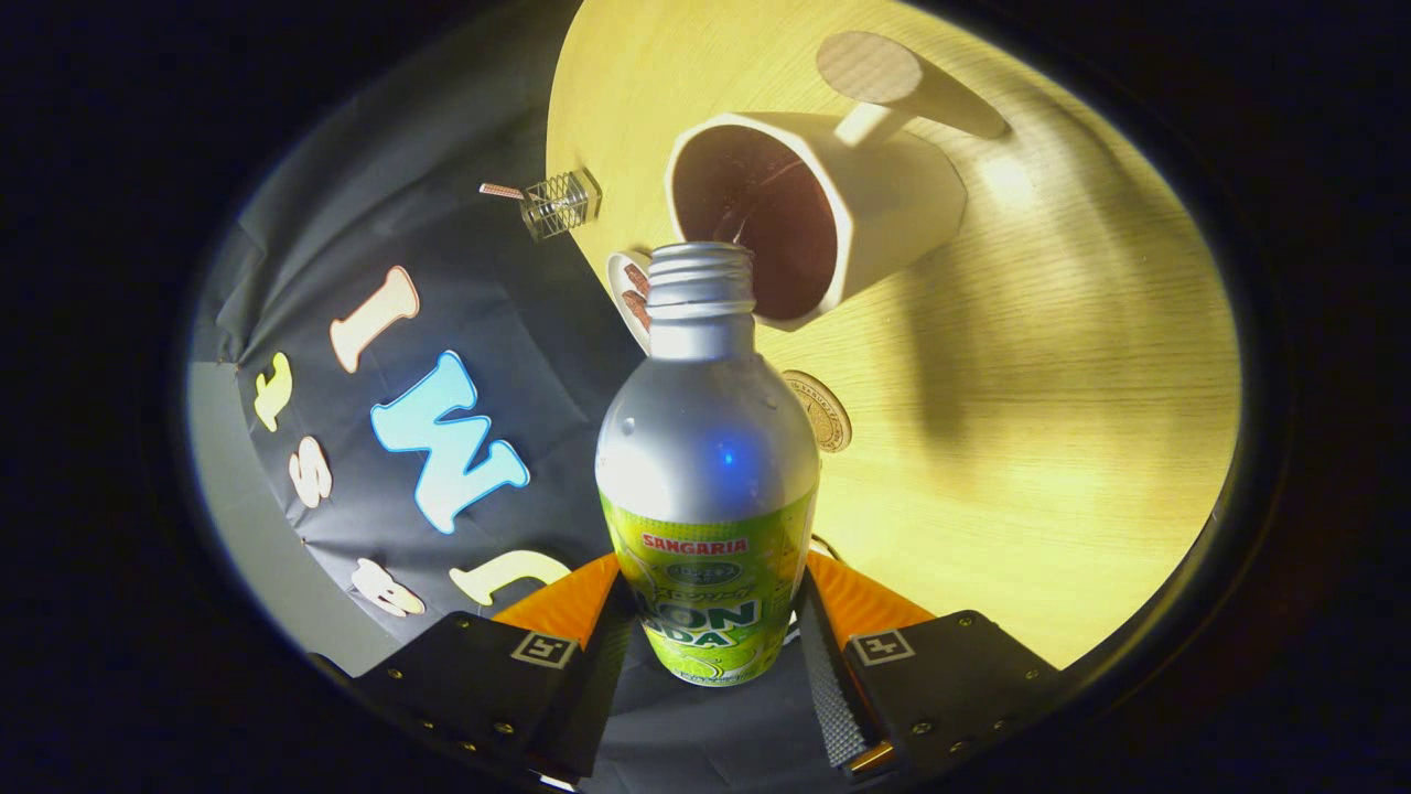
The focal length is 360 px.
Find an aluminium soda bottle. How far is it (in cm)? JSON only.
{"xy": [708, 448], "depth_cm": 7.9}
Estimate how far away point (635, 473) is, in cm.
8.2
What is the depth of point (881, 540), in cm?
36.5
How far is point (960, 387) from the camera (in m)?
0.18
